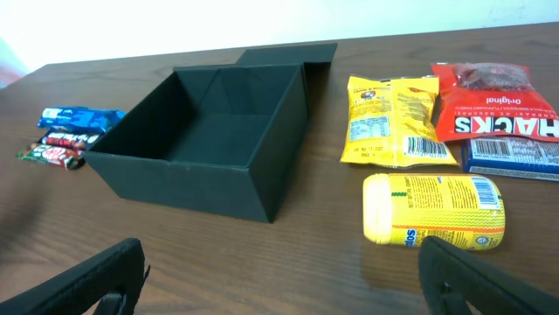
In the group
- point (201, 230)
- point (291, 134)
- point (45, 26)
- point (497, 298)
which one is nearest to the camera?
point (497, 298)

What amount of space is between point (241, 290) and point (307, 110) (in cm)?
23.2

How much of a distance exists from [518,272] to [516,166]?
97mm

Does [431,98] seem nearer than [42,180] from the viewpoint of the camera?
Yes

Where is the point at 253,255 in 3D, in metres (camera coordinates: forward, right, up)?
(0.259, -0.021, -0.090)

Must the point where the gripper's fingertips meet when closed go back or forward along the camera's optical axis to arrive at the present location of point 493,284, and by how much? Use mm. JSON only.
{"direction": "back", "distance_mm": 30}

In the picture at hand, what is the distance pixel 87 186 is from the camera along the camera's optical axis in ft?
1.25

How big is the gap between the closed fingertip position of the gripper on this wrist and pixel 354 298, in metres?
0.15

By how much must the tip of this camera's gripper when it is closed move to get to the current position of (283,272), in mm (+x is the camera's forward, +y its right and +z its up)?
(147, 6, -65)

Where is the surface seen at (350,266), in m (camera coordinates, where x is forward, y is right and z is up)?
(0.234, 0.061, -0.091)

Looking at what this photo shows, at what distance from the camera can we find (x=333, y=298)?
0.716 ft

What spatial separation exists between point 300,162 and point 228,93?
154 mm

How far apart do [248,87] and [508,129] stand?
0.975ft

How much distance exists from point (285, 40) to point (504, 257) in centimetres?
56.0

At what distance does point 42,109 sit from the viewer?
0.61m

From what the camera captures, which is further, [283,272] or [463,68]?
[463,68]

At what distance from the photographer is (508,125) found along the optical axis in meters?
0.28

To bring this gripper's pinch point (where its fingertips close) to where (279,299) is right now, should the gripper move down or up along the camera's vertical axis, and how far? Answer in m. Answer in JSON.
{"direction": "down", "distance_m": 0.080}

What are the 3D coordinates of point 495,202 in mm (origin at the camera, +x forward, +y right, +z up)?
(192, 150, -32)

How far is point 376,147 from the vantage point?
291mm

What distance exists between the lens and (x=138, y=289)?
3.75 inches

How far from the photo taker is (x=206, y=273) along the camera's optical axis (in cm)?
25.5

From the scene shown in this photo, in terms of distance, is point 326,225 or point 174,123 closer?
point 326,225

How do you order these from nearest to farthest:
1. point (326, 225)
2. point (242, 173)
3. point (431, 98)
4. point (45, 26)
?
1. point (242, 173)
2. point (326, 225)
3. point (431, 98)
4. point (45, 26)

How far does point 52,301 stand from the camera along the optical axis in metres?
0.06

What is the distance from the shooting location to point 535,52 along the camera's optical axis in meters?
0.41

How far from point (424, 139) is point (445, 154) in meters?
0.02
